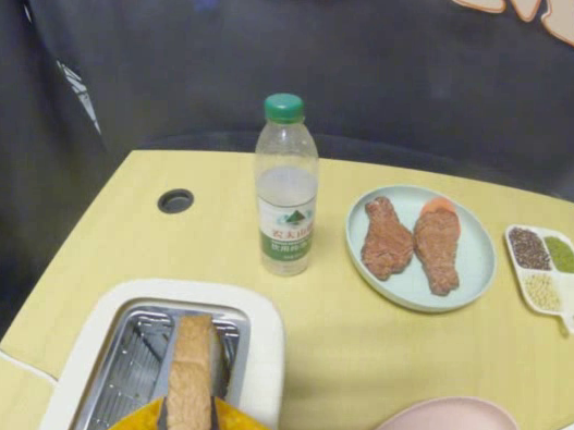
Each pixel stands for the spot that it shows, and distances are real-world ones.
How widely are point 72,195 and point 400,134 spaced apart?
680mm

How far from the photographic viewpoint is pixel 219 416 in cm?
11.1

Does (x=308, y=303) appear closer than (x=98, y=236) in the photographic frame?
Yes

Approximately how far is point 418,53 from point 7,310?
948 millimetres

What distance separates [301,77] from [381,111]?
0.165 meters

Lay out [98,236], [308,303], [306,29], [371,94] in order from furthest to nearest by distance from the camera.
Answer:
[371,94]
[306,29]
[98,236]
[308,303]

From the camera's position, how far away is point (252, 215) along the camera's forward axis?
1.707ft

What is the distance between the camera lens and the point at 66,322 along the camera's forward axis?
354 millimetres

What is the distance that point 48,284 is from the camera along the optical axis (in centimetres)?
40.2

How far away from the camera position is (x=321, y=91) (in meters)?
0.637

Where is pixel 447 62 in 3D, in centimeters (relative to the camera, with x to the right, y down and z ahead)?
(31.1, -32.2, 55.2)

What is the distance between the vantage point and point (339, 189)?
57.2 cm

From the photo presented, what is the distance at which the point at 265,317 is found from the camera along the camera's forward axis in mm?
191

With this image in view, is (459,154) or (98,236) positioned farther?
(459,154)

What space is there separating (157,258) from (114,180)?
0.253 meters

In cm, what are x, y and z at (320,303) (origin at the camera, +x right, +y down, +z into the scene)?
(4.2, 11.3, 39.9)

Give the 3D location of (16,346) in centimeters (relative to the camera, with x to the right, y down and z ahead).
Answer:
(-32.4, 18.1, 31.6)

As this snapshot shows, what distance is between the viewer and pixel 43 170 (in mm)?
563

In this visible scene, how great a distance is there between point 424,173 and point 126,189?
53.1 centimetres

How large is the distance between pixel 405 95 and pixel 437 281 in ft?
1.334

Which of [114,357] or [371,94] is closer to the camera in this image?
[114,357]

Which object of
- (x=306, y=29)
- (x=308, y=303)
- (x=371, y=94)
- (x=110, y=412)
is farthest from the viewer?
(x=371, y=94)

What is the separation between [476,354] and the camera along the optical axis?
345mm
